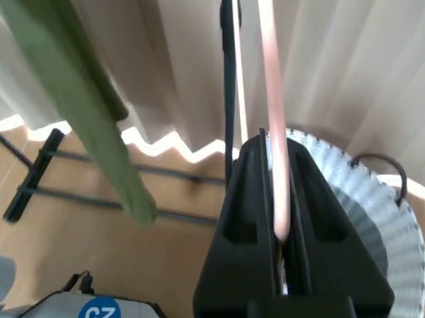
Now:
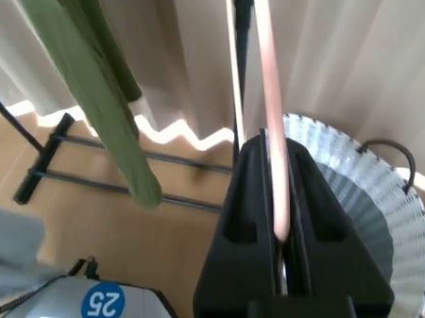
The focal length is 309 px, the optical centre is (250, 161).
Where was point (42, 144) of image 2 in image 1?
[32, 160]
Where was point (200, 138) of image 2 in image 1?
[193, 150]
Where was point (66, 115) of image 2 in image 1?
[55, 130]
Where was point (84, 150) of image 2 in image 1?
[75, 165]
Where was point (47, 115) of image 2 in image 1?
[37, 129]
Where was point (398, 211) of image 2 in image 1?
[391, 224]
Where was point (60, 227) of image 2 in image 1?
[53, 245]
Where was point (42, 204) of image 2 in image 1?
[34, 221]
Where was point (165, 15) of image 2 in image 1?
[153, 32]
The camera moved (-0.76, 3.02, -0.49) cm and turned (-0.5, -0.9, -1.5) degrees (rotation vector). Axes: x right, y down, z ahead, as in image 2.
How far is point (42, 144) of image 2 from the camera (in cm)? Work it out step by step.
In image 1: (32, 160)
Lens distortion: small
Without the rotation = (32, 160) rotated by (0.5, 0.9, 1.5) degrees = (39, 152)
Parallax in y = 152 − 144 = 8 px, too small to triangulate
Depth ≈ 114.9 cm
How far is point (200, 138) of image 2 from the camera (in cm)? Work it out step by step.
In image 1: (193, 150)
Lens distortion: small
Without the rotation = (193, 150) rotated by (0.5, 0.9, 1.5) degrees = (198, 146)
Parallax in y = 146 − 138 = 8 px, too small to triangulate
Depth ≈ 118.3 cm
